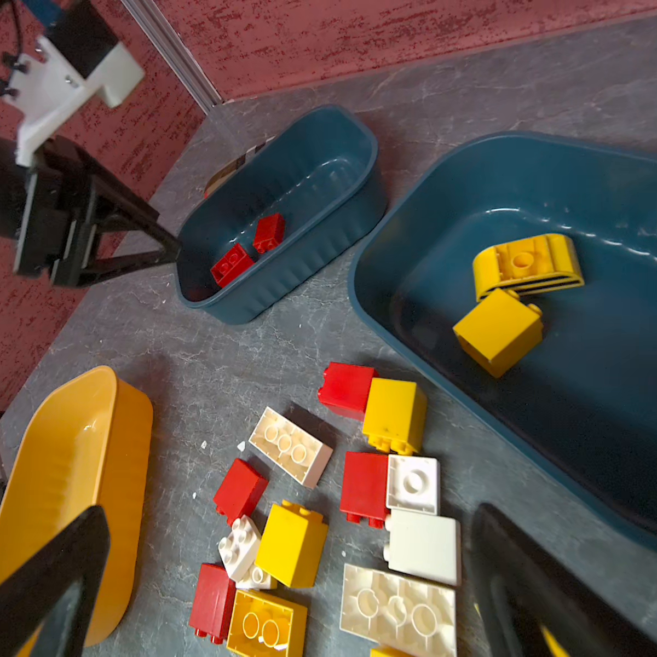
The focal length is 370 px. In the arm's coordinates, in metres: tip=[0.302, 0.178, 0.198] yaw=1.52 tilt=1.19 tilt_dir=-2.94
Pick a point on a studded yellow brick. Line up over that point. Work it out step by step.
Studded yellow brick: at (396, 409)
Where the gripper would land: (436, 575)
Error right in the picture: about 0.000 m
Error up in the picture: about 0.087 m
Picture right, in the arm's axes = (cos(yaw), sin(yaw)) = (cos(1.52), sin(1.52)) = (0.051, 0.999)
Picture up, in the arm's axes = (-sin(yaw), cos(yaw)) = (-0.999, 0.051)
Move = error right * picture right + error up * picture up = 0.000 * (0.051, 0.999) + 0.087 * (-0.999, 0.051) = (-0.087, 0.004) m
New position = tip + move = (0.302, 0.178) + (-0.087, 0.004) = (0.215, 0.182) m
Length of the move = sqrt((-0.087)^2 + 0.004^2) = 0.087 m
Lined up to begin with (within 0.02 m)? 0.087 >= 0.02, so no
